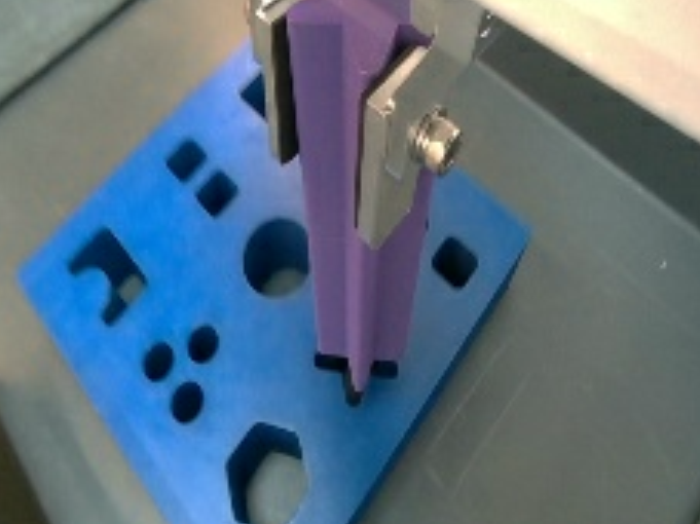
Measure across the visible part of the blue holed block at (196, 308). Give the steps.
True size ≈ 23.4 cm
Endpoints: (66, 224), (405, 443)
Size in pixels = √((405 - 66)² + (443 - 224)²) = 404 px
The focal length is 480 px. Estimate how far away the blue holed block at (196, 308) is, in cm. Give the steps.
Distance from the camera = focal length · true size / size in pixels = 480 · 23.4 / 404 = 27.8 cm
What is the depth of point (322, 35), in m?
0.13
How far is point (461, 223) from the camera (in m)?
0.29
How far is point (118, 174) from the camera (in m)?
0.32
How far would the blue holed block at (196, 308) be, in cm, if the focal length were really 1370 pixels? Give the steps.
Distance from the camera = focal length · true size / size in pixels = 1370 · 23.4 / 404 = 79.4 cm
